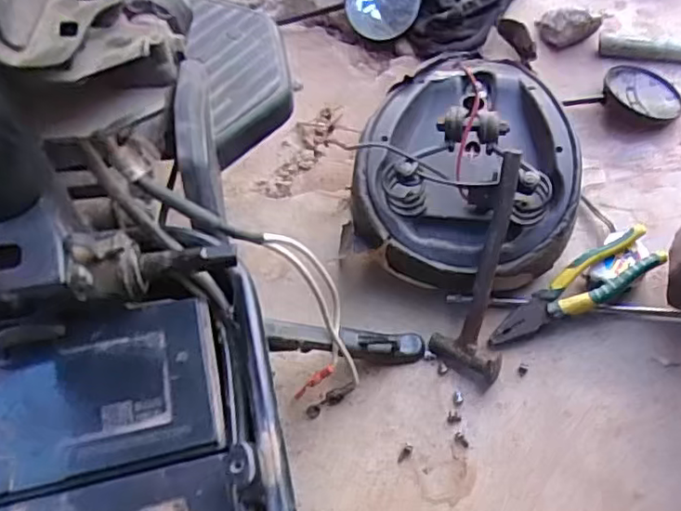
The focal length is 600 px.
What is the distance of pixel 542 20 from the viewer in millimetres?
790

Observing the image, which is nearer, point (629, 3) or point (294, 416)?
point (294, 416)

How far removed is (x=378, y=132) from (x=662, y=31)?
1.434 feet

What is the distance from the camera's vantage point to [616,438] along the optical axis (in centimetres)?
52.0

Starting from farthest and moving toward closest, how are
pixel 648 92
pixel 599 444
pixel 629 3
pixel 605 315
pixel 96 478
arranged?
pixel 629 3 → pixel 648 92 → pixel 605 315 → pixel 599 444 → pixel 96 478

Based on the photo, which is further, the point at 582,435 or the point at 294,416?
the point at 294,416

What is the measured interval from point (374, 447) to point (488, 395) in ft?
0.39

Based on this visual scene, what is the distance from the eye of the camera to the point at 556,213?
1.832 feet

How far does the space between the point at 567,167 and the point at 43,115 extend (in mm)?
422

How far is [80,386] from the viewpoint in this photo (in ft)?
1.25

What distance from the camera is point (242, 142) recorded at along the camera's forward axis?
563mm

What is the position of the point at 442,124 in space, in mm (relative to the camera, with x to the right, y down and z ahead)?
(102, -125, 579)

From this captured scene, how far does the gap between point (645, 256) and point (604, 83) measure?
25.1 cm

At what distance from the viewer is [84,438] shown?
366 millimetres

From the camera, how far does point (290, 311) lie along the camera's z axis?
2.106 ft

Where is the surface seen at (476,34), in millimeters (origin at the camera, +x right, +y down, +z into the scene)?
(177, -278, 764)

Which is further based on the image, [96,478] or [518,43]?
[518,43]

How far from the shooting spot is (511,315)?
0.58 m

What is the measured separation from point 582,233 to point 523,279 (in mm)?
114

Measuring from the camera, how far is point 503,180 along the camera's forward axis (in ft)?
1.82

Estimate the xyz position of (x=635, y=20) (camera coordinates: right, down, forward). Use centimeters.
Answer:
(39.7, -31.6, 76.7)

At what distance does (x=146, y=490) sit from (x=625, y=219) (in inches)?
21.13

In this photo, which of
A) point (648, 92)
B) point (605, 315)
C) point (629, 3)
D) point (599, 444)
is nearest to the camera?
point (599, 444)
